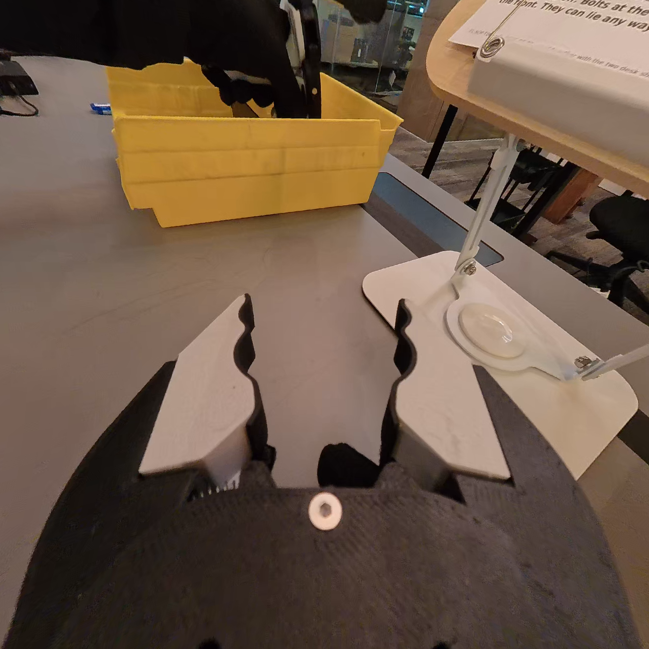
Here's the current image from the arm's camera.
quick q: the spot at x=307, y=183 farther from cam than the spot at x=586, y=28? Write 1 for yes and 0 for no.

1

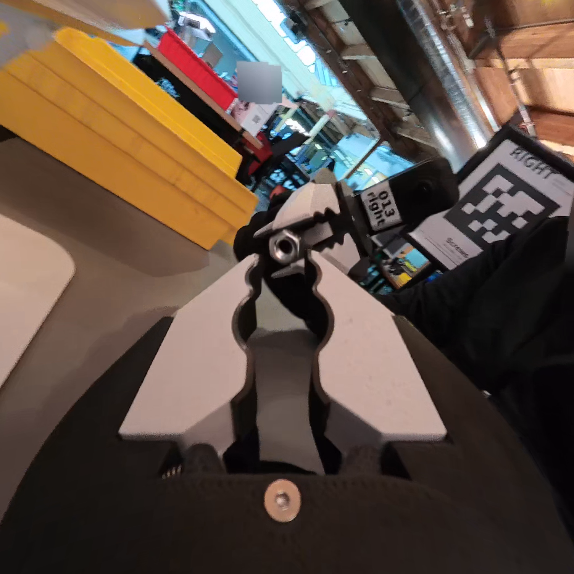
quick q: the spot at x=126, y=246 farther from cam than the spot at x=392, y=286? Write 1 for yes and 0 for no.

0

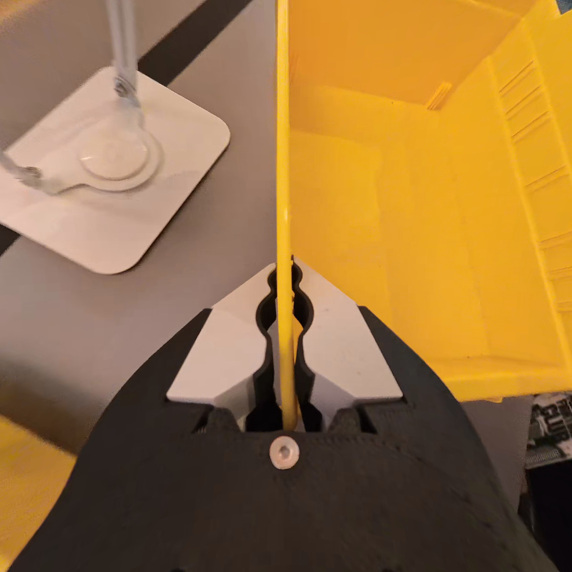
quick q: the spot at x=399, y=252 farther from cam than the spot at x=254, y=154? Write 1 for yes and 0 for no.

0

